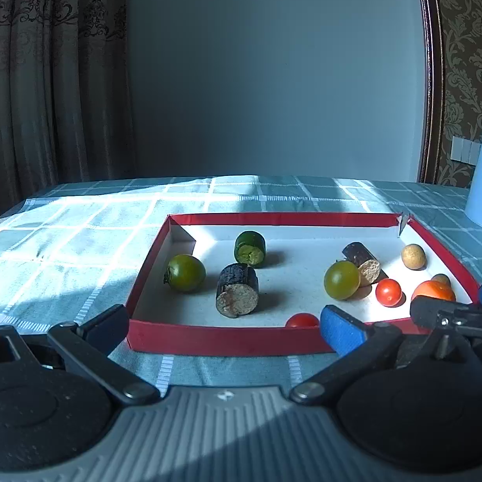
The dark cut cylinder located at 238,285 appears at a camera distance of 0.223 metres.
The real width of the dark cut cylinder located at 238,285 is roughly 0.033 metres.
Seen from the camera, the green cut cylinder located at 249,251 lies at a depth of 0.293 metres.
